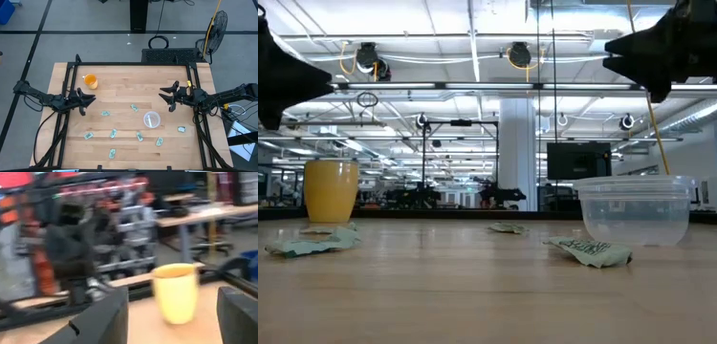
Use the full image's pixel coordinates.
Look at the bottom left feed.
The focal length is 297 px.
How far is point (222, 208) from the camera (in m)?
2.576
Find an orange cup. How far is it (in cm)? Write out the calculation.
Position in the image: (176, 292)
Edges: (173, 263), (180, 324)
Apparent span = sqrt((180 - 173)^2 + (324 - 263)^2) = 61 px
True span ≈ 12.1 cm
Distance from the camera = focal length * true span / apparent span = 297 * 12.1 / 61 = 58.9 cm
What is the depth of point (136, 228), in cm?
230.5
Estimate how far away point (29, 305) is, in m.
0.743
